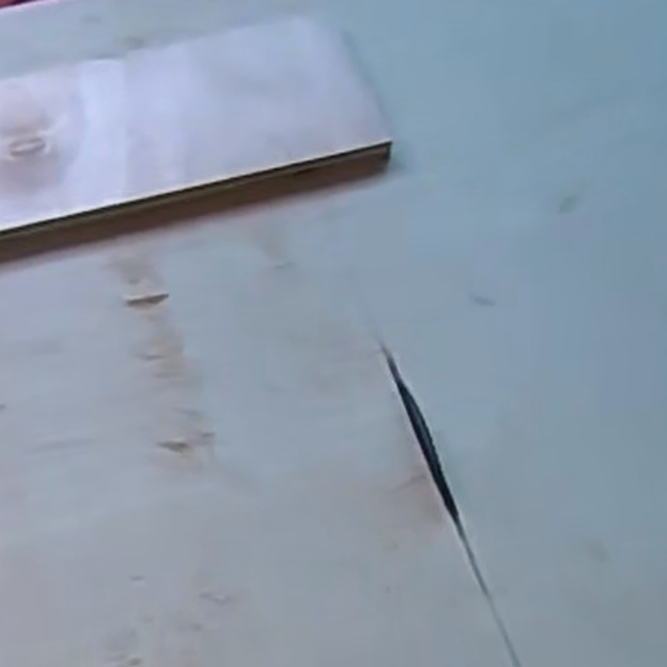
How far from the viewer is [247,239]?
964 millimetres

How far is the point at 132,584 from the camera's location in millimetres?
788

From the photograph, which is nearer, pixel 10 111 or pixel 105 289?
pixel 105 289

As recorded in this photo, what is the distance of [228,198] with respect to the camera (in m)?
0.978

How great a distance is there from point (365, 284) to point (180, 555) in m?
0.285

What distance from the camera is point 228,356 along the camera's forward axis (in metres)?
0.906

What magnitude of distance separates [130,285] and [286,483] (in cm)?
22.2

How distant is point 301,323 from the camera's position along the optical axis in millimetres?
929

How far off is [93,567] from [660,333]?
0.467 m

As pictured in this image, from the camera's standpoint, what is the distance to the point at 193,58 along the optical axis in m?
1.055

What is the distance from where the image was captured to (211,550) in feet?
2.634

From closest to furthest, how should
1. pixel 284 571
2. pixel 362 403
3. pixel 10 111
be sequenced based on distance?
pixel 284 571, pixel 362 403, pixel 10 111

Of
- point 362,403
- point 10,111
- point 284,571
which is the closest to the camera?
point 284,571

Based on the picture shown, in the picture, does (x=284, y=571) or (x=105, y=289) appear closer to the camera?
(x=284, y=571)

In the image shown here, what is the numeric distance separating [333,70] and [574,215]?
0.867ft

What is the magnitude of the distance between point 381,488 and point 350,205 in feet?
0.898

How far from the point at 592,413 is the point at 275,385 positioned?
0.246 meters

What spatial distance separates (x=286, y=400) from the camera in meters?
0.888

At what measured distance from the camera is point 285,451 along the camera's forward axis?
85.7 cm

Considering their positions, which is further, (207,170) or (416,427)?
(207,170)

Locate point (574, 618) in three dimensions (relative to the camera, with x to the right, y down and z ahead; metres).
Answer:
(0.167, 0.197, 0.779)

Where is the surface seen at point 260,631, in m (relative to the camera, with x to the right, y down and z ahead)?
(-0.050, 0.205, 0.767)

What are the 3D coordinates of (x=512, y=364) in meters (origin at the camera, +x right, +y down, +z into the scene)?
(0.139, 0.024, 0.884)
